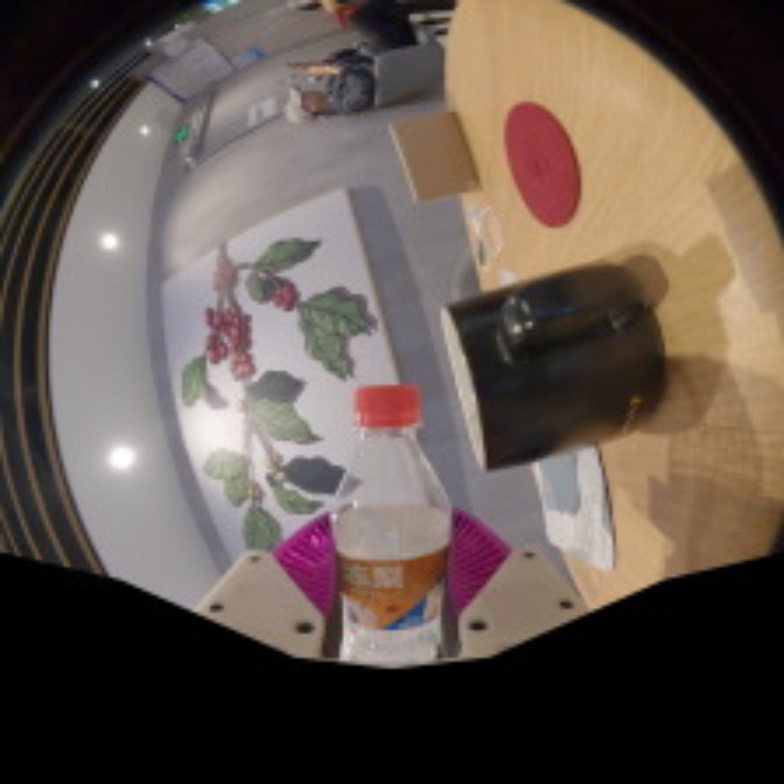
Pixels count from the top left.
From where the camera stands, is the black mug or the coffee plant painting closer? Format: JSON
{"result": "black mug"}

